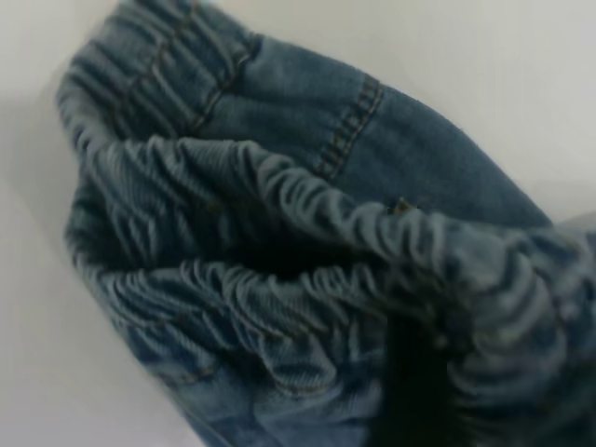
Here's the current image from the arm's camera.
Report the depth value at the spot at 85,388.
Roughly 19.8 cm.
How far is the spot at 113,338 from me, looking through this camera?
Roughly 20.2 cm.
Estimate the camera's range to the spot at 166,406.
Roughly 20.9 cm.
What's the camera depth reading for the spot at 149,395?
Roughly 20.7 cm.
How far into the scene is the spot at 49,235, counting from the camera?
Roughly 19.2 cm.
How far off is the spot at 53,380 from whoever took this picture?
Roughly 19.4 cm.
